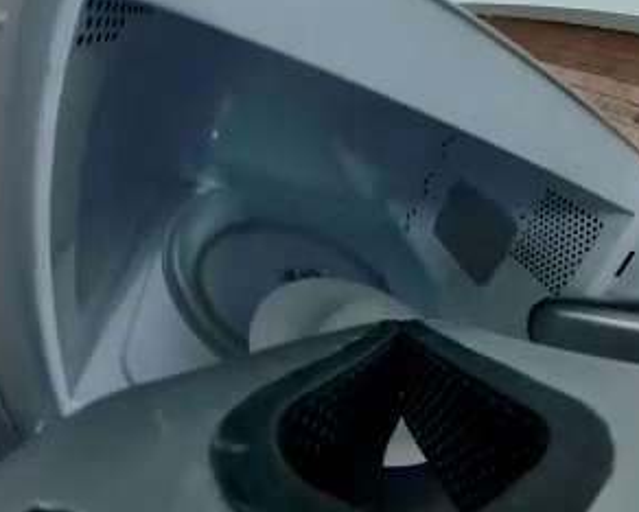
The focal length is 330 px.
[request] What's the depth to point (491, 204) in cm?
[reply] 27.7 cm.
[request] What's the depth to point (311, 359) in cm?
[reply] 9.6 cm.
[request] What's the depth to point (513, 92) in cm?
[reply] 8.9 cm.
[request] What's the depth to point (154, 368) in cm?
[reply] 18.6 cm.
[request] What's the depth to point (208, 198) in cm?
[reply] 33.4 cm.
